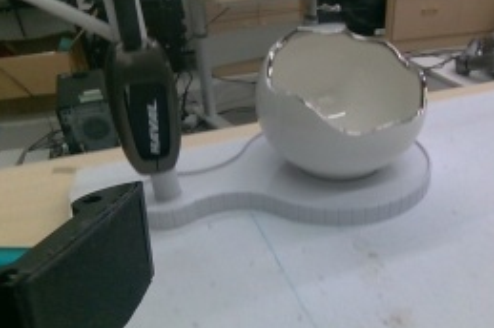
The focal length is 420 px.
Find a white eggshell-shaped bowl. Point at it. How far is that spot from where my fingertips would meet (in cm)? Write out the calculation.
Where the fingertips would meet: at (340, 204), depth: about 11.4 cm
White eggshell-shaped bowl: at (340, 86), depth: about 37.1 cm
Forward = object depth - fingertip depth = 37.1 - 11.4 = 25.7 cm
Right of the fingertips: about 2.2 cm
Down from the fingertips: about -8.9 cm
Total distance = sqrt(forward^2 + right^2 + down^2) = sqrt(25.7^2 + 2.2^2 + (-8.9)^2) = 27.3 cm
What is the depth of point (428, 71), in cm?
254.5
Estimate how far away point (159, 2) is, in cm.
216.1
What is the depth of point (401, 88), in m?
0.346
